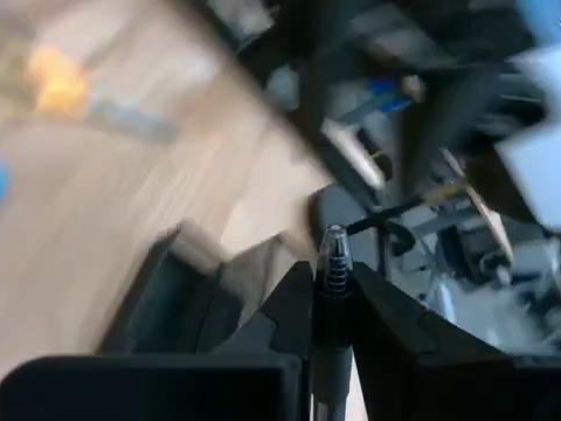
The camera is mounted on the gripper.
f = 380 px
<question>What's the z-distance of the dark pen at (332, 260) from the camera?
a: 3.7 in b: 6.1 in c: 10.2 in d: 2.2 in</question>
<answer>a</answer>
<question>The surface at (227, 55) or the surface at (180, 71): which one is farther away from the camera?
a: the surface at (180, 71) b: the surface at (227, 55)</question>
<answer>b</answer>
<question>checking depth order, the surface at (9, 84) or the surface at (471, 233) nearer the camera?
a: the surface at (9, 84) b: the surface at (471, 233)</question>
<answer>a</answer>
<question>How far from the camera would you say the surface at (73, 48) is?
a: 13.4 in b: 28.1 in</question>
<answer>a</answer>
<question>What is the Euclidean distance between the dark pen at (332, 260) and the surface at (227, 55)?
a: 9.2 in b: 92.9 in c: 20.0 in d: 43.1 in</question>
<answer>c</answer>
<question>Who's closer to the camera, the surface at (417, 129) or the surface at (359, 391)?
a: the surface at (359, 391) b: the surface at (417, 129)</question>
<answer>b</answer>
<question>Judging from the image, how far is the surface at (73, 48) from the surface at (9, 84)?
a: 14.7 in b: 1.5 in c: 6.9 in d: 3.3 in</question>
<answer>d</answer>
